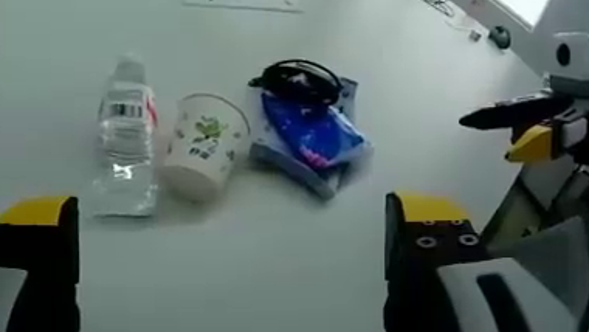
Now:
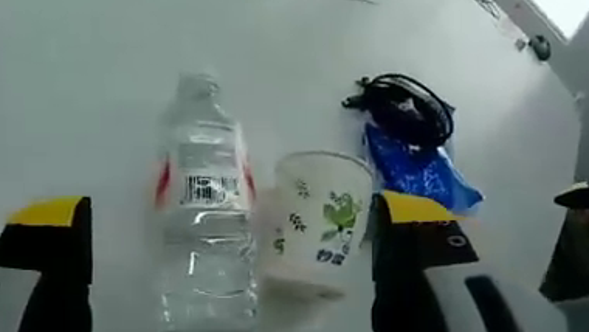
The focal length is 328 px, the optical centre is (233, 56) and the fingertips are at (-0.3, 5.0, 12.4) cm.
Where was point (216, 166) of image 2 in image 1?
[129, 100]
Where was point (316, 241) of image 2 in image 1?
[189, 143]
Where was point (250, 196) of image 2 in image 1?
[152, 122]
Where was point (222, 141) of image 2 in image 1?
[135, 88]
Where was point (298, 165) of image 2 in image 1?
[186, 103]
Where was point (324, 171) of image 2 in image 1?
[202, 105]
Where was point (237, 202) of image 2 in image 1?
[141, 120]
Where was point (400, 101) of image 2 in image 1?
[292, 75]
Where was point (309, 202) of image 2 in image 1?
[187, 122]
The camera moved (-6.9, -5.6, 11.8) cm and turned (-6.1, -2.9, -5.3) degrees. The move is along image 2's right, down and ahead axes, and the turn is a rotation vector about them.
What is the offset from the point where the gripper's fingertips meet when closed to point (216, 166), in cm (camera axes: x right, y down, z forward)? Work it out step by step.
Match in image 1: (129, 100)
Lens distortion: small
Without the rotation = (129, 100) rotated by (6.1, 2.9, 5.3) degrees = (146, 56)
Shift in y = 56 - 166 = -110 px
Pixels from centre = 56 - 56 = 0 px
Depth = (focal length * move down - pixels from centre * move ahead) / shift = (328 * (-5.6) - 0 * 11.8) / (-110) = (-1836.8 - 0) / (-110) = -1836.8 / (-110) = 16.7 cm
Right of the camera ~ -0.9 cm
Down from the camera ~ 5.9 cm
Offset = (right, down, depth) - fingertips = (-0.9, 5.9, 16.7) - (-0.3, 5.0, 12.4) = (-0.6, 0.9, 4.3) cm
Between the fingers? no
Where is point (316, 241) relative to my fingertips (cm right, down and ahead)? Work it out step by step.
Match in image 1: (189, 143)
Lens distortion: too large to triangulate
Estimated depth ~ 14.6 cm
Right of the camera ~ 4.3 cm
Down from the camera ~ 9.5 cm
Offset = (right, down, depth) - fingertips = (4.3, 9.5, 14.6) - (-0.3, 5.0, 12.4) = (4.6, 4.5, 2.2) cm
Between the fingers? no
